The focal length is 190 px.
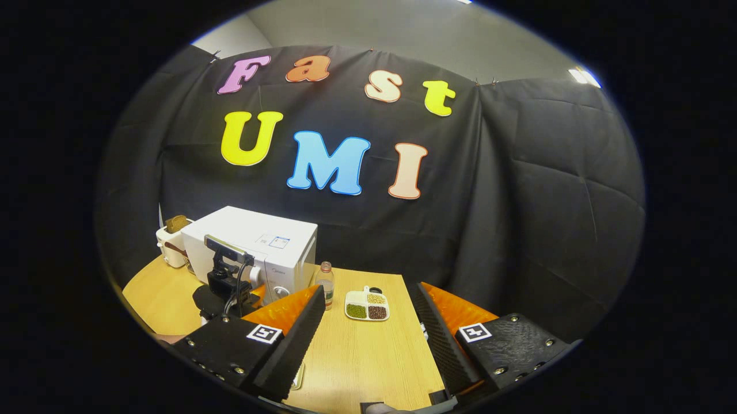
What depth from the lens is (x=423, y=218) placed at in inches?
35.30

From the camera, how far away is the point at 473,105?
79.1 centimetres

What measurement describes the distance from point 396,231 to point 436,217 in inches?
8.89

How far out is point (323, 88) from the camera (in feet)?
2.220

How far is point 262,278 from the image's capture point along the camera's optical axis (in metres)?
0.394

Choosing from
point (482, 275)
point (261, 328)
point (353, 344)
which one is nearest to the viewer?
point (261, 328)

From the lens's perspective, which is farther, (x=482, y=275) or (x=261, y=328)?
(x=482, y=275)

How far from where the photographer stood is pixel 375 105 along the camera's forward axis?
74.3 cm

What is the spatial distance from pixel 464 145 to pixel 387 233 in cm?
67.2

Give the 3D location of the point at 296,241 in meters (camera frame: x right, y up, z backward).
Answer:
(-0.217, -0.102, -0.509)

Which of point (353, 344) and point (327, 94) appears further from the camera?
point (327, 94)

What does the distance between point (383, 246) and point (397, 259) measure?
0.116m

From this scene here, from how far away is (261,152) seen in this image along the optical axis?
70.4 centimetres

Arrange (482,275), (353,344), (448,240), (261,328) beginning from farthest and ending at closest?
(448,240)
(482,275)
(353,344)
(261,328)

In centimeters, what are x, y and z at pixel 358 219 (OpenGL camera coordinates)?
(-5.1, -4.5, -85.0)

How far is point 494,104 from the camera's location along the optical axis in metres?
0.679

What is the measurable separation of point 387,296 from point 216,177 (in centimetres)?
102.3

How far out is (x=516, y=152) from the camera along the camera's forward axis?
58.1cm

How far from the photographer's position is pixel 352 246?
87.2 centimetres

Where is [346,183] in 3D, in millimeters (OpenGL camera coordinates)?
(-106, 143, -807)

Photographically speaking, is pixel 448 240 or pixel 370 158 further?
pixel 448 240

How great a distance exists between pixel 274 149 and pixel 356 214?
518 millimetres

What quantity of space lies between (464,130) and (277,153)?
0.968 metres
